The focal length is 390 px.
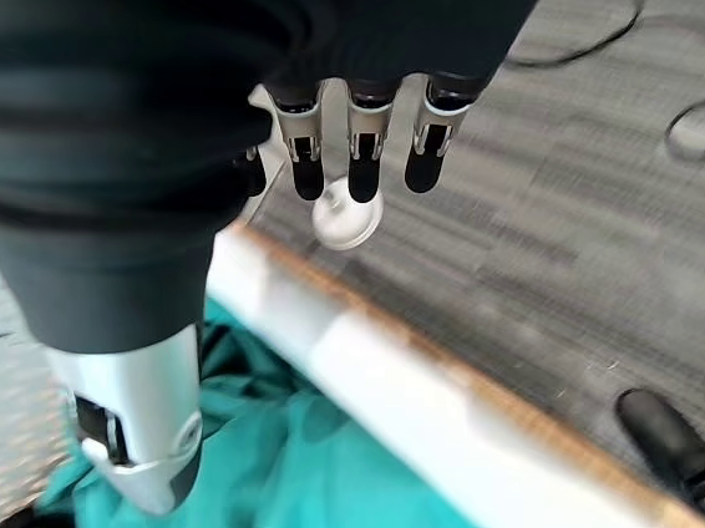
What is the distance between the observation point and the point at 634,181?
57.6 cm

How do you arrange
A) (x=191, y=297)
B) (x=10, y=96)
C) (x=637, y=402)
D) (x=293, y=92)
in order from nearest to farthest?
(x=10, y=96)
(x=191, y=297)
(x=293, y=92)
(x=637, y=402)

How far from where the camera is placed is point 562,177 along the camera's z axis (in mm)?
608

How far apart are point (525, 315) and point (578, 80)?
0.37 metres

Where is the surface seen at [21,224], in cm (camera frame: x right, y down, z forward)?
(-3.8, -0.5, 4.3)

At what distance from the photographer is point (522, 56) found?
684mm

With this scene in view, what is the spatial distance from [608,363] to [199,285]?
59.5cm

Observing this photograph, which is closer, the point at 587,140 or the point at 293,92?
the point at 293,92

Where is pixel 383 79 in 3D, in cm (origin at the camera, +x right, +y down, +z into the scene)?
(0.7, -4.2, 9.4)

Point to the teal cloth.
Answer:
(319, 491)

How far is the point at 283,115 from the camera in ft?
0.43

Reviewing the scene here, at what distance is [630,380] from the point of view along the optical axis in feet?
1.68

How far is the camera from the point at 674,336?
51.0 centimetres

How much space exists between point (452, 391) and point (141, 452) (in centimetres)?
15.0

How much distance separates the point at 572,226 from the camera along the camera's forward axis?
58.5cm

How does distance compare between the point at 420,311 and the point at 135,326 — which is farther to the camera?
the point at 420,311

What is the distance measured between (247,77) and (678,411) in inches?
24.47

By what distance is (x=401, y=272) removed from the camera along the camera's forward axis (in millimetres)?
655
